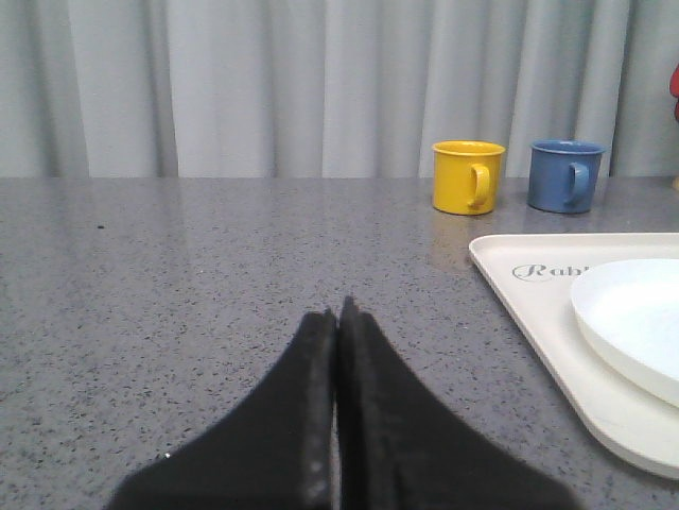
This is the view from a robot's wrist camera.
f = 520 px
> Point (390, 461) to the tray located at (530, 292), how far in cm?
About 33.9 centimetres apart.
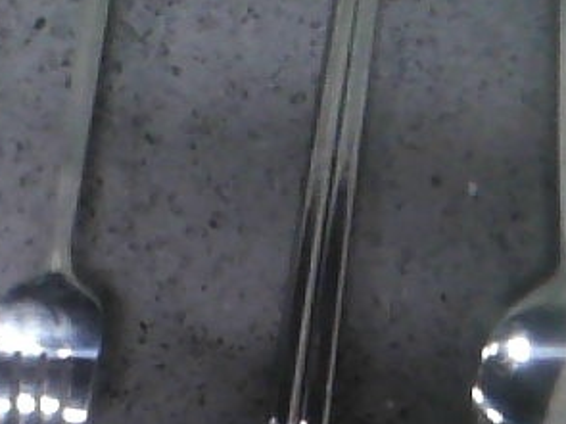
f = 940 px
> Point (112, 177) to point (35, 98), how far in cm?
About 2.6 centimetres apart.
